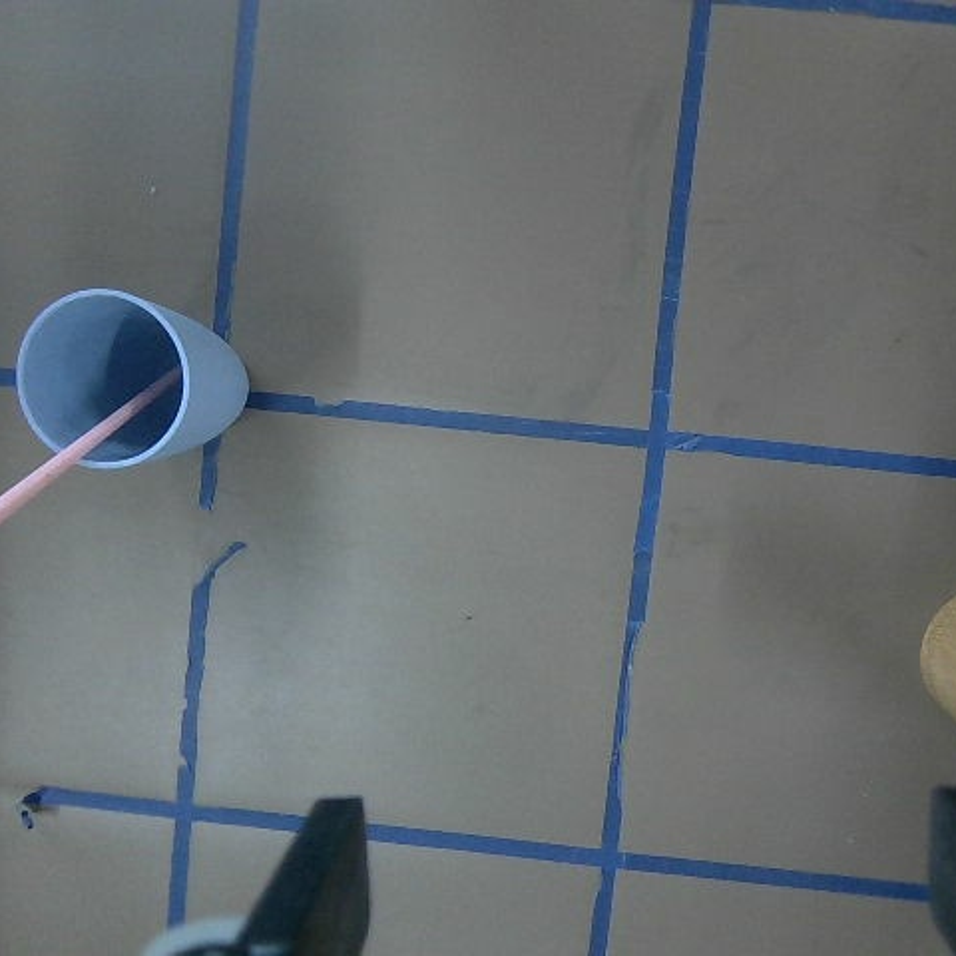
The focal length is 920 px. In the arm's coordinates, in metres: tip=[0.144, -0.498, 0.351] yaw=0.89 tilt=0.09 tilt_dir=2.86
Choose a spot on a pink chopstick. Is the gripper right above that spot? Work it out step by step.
Pink chopstick: pixel (22, 492)
Where the gripper would land: (621, 576)
Gap right in the image ≈ -0.248 m
Gap up in the image ≈ 0.055 m
Image right, in the arm's axes = (cos(yaw), sin(yaw)) = (cos(0.89), sin(0.89)) = (0.629, 0.777)
Image up, in the arm's axes = (-sin(yaw), cos(yaw)) = (-0.777, 0.629)
Move = gap right × image right + gap up × image up = -0.248 × (0.629, 0.777) + 0.055 × (-0.777, 0.629) = (-0.199, -0.158) m
New position = tip + move = (0.144, -0.498) + (-0.199, -0.158) = (-0.055, -0.656) m
Length of the move = √((-0.199)² + (-0.158)²) = 0.254 m
Lined up (within 0.02 m)? 0.254 ≥ 0.02, so no
